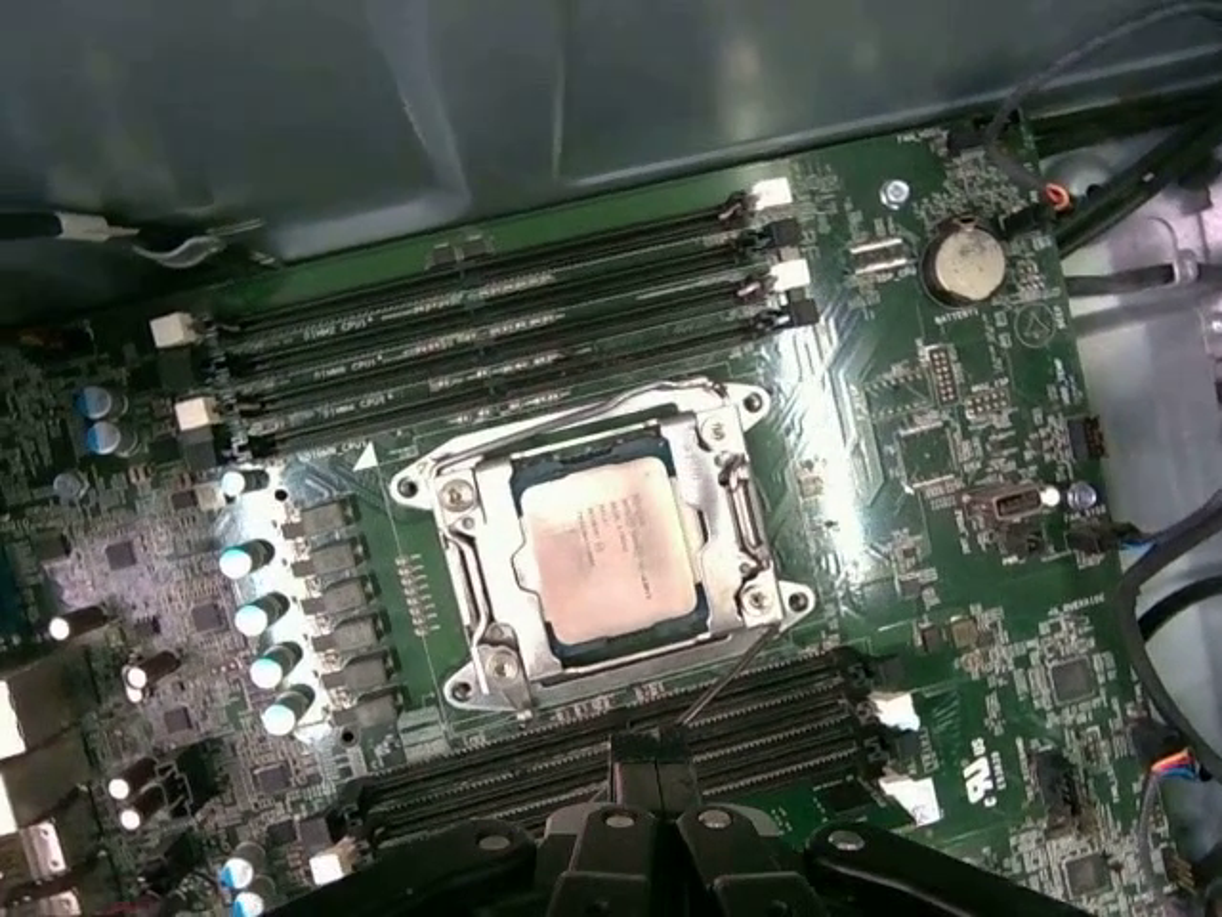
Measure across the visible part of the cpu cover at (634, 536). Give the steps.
Actual size ~ 8.2 cm
Endpoints: (455, 586), (757, 503)
Size in the image = sqrt((757 - 455)**2 + (586 - 503)**2) = 313 px
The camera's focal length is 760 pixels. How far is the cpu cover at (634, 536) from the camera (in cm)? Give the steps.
Depth = focal length * actual size / size in the image = 760 * 8.2 / 313 = 19.9 cm
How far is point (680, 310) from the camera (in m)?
0.200
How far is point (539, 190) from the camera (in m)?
0.187
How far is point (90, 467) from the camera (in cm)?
19.1
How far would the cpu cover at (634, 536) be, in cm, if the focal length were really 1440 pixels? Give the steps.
Depth = focal length * actual size / size in the image = 1440 * 8.2 / 313 = 37.7 cm
